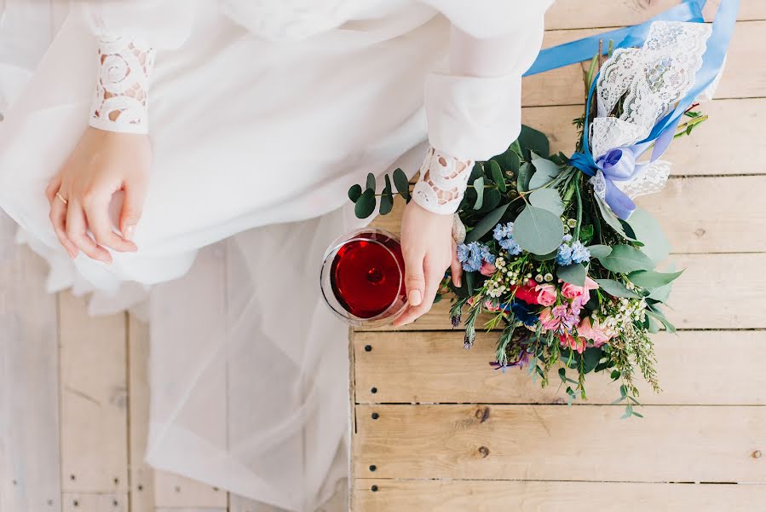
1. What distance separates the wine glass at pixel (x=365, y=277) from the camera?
~0.783 m
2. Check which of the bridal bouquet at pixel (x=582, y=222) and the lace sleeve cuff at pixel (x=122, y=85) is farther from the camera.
the bridal bouquet
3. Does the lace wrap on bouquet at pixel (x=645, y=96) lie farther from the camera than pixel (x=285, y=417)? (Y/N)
N
